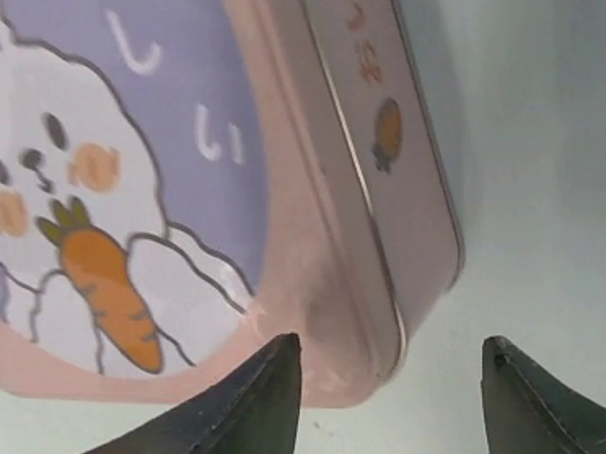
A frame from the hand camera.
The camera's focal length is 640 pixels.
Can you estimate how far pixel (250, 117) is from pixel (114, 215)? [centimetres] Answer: around 5.8 cm
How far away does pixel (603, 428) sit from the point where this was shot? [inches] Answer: around 3.2 in
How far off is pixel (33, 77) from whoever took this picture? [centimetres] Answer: around 17.9 cm
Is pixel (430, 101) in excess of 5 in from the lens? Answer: yes
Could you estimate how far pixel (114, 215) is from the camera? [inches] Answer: around 7.2 in
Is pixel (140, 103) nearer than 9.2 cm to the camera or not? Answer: no
